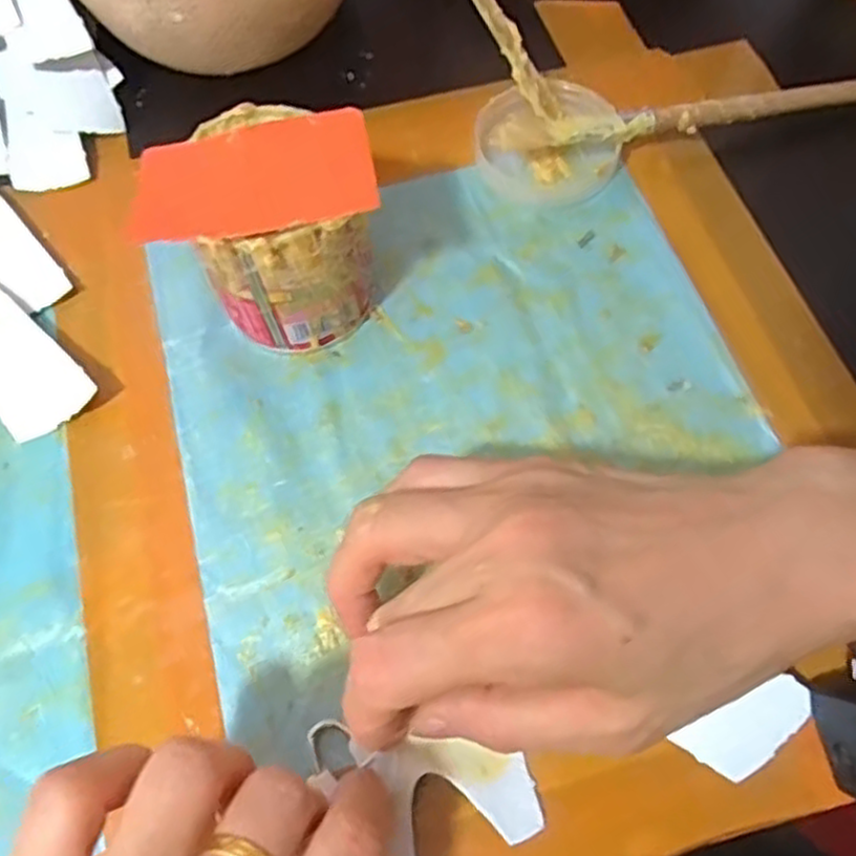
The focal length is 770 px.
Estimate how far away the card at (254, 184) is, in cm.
26.4
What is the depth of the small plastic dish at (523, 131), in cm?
34.7
